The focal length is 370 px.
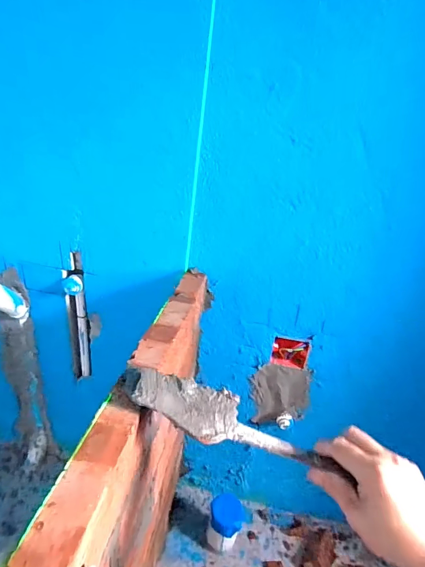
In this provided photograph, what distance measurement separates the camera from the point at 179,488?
1.017 m

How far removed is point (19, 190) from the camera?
2.465ft

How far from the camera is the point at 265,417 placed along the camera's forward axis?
2.887 ft

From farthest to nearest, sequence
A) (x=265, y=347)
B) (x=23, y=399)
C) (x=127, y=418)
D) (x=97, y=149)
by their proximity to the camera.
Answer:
1. (x=23, y=399)
2. (x=265, y=347)
3. (x=97, y=149)
4. (x=127, y=418)

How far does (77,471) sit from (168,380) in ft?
0.440

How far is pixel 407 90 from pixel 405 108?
0.083ft

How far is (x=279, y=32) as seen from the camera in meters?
0.562

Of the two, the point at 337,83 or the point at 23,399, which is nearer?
the point at 337,83

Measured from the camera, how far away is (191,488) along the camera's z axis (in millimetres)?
1021

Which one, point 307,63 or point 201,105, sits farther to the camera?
point 201,105

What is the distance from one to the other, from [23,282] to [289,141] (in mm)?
653

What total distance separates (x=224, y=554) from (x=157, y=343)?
2.325 ft

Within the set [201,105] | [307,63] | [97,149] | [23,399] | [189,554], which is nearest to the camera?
[307,63]

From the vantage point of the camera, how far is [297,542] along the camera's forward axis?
0.967m

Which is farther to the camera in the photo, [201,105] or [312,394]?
[312,394]

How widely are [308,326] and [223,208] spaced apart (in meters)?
0.301

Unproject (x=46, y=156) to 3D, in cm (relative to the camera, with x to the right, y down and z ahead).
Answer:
(-32.4, -24.8, 72.6)

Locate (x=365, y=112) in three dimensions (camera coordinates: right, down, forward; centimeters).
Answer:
(24.4, -27.3, 59.2)

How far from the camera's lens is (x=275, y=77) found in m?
0.591

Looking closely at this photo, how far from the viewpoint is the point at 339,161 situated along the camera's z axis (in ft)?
2.057

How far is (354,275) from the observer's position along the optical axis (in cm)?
71.7

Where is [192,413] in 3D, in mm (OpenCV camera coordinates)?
(-23, 144, 412)

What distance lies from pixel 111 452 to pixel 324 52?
61.3cm
